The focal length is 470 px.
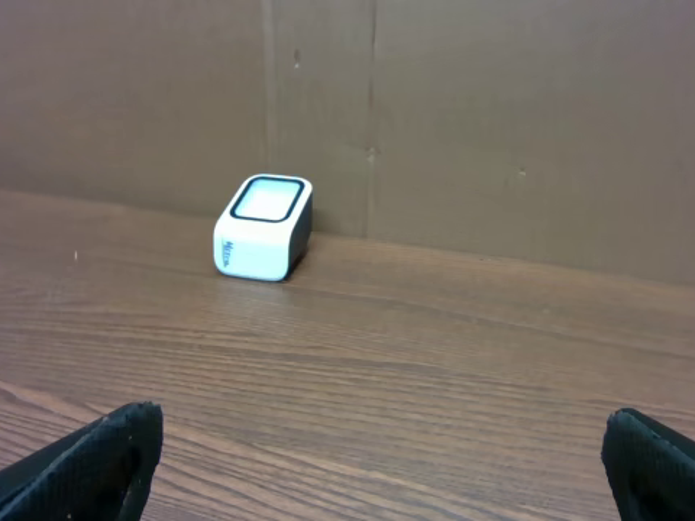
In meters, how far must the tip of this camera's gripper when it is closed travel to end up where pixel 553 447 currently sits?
0.29

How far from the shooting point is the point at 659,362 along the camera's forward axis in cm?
41.0

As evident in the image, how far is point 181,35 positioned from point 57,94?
253mm

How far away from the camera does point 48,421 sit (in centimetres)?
35.0

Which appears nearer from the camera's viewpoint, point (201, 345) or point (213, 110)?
point (201, 345)

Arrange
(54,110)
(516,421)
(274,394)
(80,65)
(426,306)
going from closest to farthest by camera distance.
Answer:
(516,421) → (274,394) → (426,306) → (80,65) → (54,110)

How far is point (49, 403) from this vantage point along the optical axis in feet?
1.20

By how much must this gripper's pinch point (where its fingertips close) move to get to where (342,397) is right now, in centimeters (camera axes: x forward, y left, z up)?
(27.8, 1.0, -7.4)

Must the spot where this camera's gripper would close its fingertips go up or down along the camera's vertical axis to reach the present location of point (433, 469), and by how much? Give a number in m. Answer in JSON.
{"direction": "down", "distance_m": 0.105}

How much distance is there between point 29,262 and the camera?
580 millimetres

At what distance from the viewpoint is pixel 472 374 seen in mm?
396

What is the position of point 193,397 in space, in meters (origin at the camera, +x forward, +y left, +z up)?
(0.372, 0.118, -0.106)

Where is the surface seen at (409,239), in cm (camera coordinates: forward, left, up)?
(64.7, -8.7, 2.9)

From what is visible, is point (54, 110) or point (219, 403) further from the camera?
point (54, 110)

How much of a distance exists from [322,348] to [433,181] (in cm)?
28.6

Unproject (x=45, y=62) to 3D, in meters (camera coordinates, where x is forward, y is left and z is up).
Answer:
(0.732, 0.450, 0.297)

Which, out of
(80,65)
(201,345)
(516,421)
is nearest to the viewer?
(516,421)

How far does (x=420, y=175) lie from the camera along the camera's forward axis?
607 mm

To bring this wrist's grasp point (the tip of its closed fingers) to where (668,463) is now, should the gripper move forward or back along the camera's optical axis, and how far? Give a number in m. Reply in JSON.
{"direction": "back", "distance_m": 0.024}

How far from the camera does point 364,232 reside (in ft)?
2.18

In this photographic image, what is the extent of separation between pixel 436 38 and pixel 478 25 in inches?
1.93

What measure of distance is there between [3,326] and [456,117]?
0.52 m

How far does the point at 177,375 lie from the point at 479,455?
0.25m

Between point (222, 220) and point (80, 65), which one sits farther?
point (80, 65)

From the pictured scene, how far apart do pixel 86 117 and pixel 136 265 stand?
32.1 centimetres

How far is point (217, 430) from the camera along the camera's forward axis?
1.120 ft

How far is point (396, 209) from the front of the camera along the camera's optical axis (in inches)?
25.03
